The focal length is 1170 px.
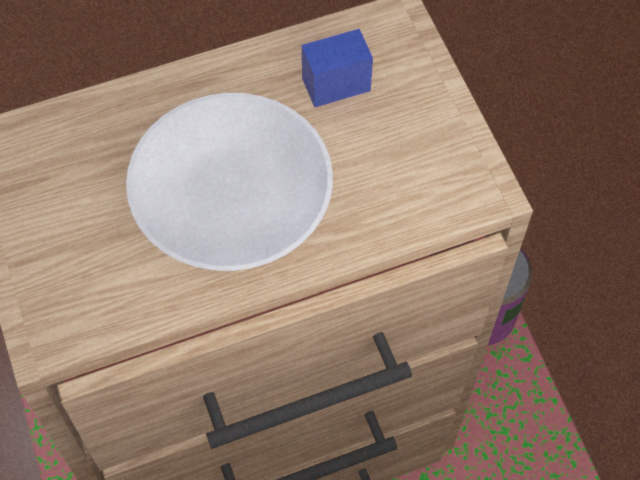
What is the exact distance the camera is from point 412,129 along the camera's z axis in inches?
30.10

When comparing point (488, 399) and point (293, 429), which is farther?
point (488, 399)

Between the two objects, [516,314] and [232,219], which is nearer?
[232,219]

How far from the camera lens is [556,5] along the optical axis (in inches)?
87.90

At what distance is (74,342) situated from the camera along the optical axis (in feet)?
2.279

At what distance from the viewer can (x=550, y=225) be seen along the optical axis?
2.012 metres

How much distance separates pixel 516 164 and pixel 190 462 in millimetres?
1309

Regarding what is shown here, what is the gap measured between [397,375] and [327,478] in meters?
0.308

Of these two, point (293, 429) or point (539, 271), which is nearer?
point (293, 429)

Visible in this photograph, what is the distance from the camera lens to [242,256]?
2.326ft

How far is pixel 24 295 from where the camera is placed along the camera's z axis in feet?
2.325

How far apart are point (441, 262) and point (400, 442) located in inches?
13.49

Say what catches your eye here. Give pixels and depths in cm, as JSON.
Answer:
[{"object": "bowl", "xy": [229, 181], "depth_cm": 74.1}]

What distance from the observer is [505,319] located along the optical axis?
1162 mm

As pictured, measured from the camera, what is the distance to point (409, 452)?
1.077 metres

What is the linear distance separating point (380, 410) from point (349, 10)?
0.322 m

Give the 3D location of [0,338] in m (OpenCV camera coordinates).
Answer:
(-0.522, 0.161, 1.912)

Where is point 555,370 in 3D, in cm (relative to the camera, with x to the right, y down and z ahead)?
(38.0, 21.0, 188.9)
